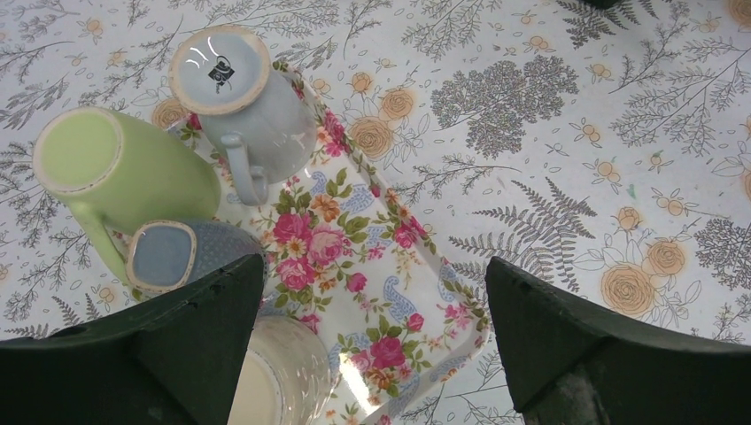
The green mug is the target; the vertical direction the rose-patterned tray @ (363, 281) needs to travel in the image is up.
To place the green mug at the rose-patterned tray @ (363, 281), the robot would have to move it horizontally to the right in the image.
